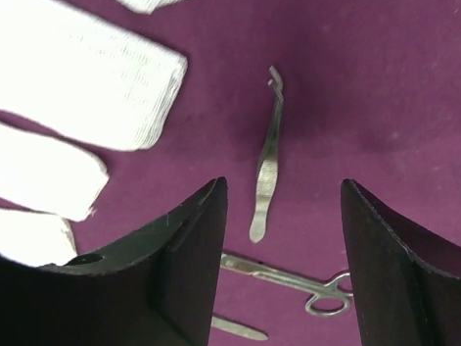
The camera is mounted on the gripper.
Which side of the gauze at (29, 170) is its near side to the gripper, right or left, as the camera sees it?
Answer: right
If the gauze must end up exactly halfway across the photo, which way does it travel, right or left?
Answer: right
